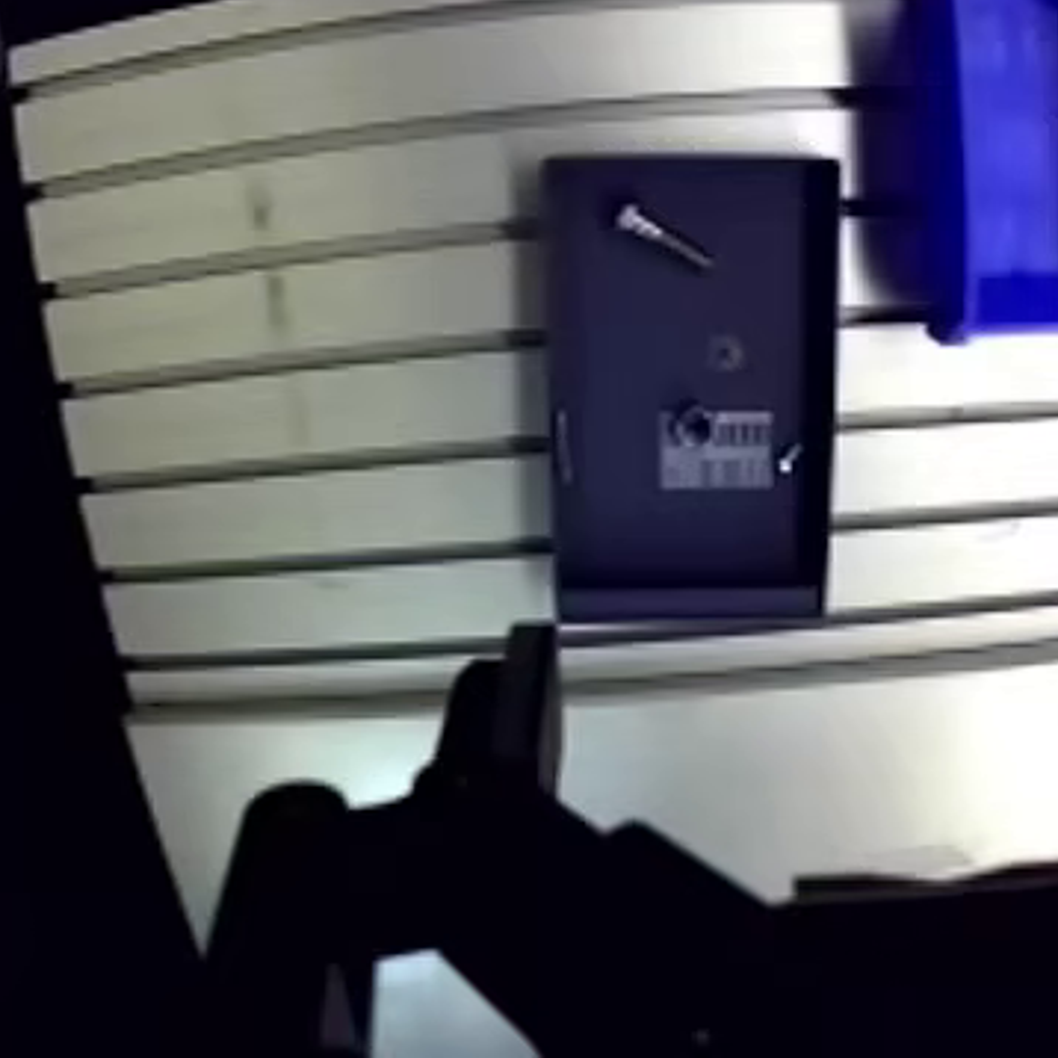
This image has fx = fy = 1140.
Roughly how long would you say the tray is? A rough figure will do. Physically, the tray is about 0.21 m in length.
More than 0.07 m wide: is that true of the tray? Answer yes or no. yes
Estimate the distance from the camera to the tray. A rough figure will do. Looking through the camera, the tray is about 0.50 m away.
